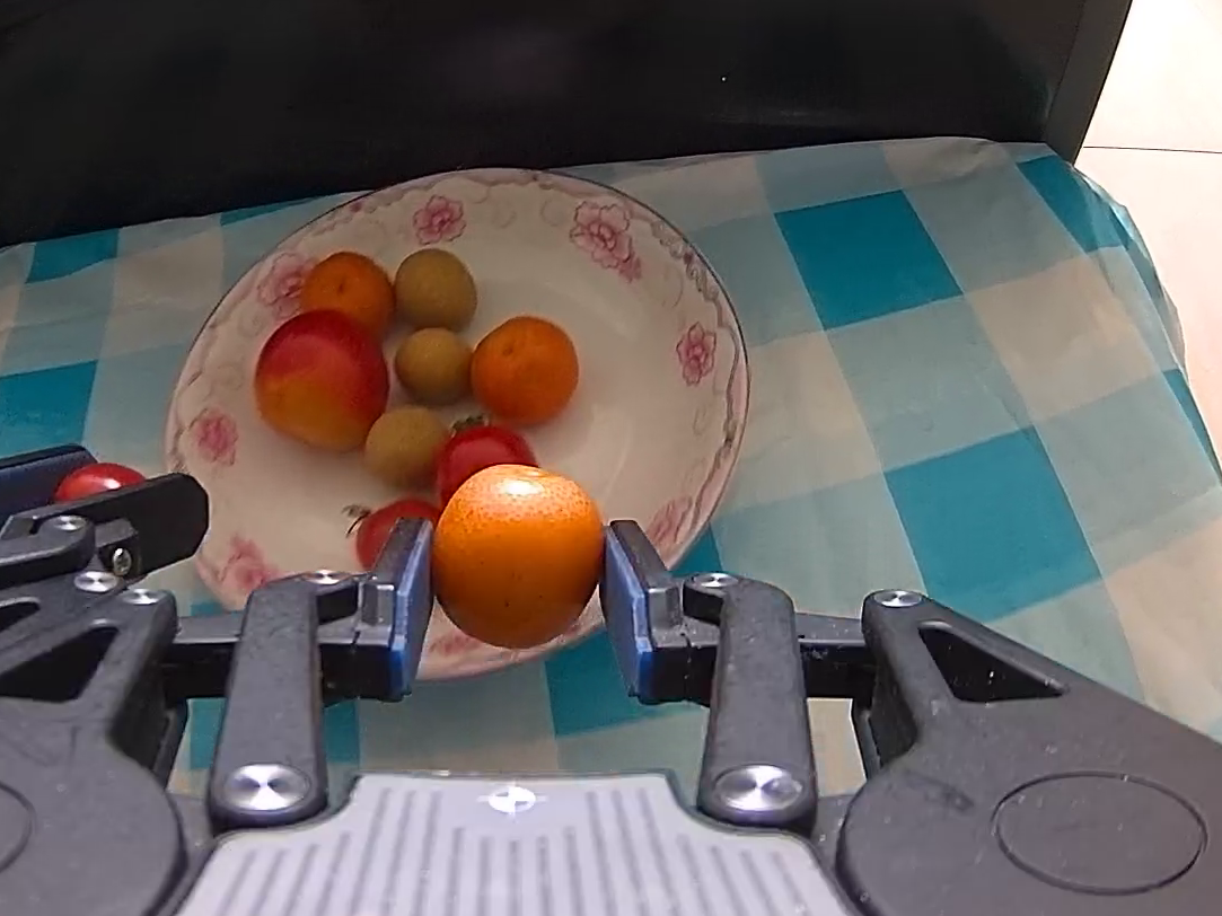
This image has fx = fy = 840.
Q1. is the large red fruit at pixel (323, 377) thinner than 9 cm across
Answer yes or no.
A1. Yes.

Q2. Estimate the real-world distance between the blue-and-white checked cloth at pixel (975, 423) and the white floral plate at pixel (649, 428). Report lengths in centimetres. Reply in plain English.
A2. The estimated distance from the white floral plate at pixel (649, 428) to the blue-and-white checked cloth at pixel (975, 423) is 10.7 cm.

